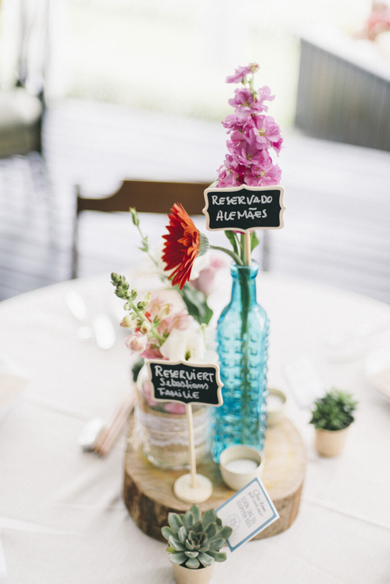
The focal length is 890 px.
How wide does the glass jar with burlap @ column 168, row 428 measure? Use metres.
The glass jar with burlap @ column 168, row 428: about 0.103 metres.
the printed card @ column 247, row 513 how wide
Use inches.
Approximately 2.3 inches.
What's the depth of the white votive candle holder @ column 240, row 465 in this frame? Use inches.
About 46.7 inches.
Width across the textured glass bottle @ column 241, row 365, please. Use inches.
2.4 inches, roughly.
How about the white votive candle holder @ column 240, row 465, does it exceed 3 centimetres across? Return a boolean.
true
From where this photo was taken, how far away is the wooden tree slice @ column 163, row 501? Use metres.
That's 1.158 metres.
